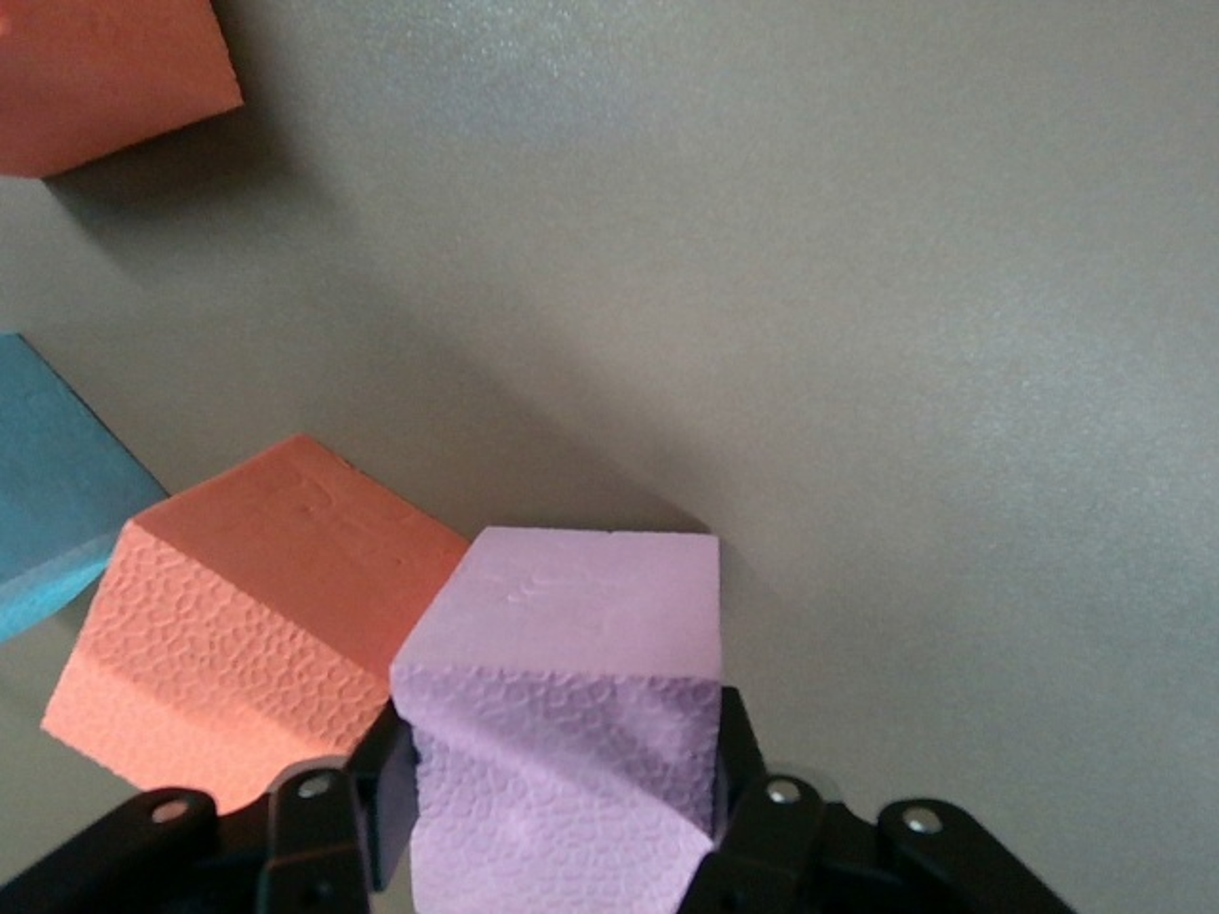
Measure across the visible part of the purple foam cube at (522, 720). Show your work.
True span ≈ 5.4 cm
Opposite edges: (410, 720), (717, 720)
Span in pixels = 717 - 410 = 307 px
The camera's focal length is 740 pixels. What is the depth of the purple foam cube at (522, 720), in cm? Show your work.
Depth = focal length * true span / span in pixels = 740 * 5.4 / 307 = 13.0 cm
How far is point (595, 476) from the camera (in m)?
0.19
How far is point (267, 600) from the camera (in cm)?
14.5
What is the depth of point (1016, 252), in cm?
15.8
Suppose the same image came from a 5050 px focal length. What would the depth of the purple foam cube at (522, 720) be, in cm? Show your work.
Depth = focal length * true span / span in pixels = 5050 * 5.4 / 307 = 88.8 cm
